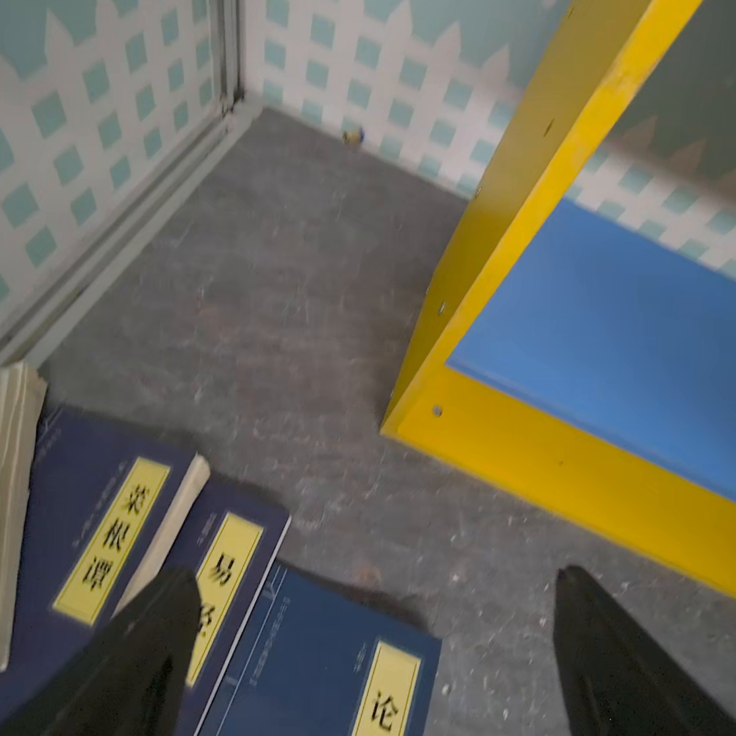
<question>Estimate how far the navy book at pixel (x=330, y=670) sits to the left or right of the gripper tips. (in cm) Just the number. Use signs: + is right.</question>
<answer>-2.5</answer>
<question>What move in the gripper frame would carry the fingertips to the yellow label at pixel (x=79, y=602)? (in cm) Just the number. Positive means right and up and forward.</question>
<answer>(-17.6, -16.6, 11.4)</answer>
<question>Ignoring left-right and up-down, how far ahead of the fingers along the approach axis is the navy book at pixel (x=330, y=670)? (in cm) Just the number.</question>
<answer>11.1</answer>
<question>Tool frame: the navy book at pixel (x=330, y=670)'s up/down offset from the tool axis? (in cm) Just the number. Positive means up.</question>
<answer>-22.9</answer>
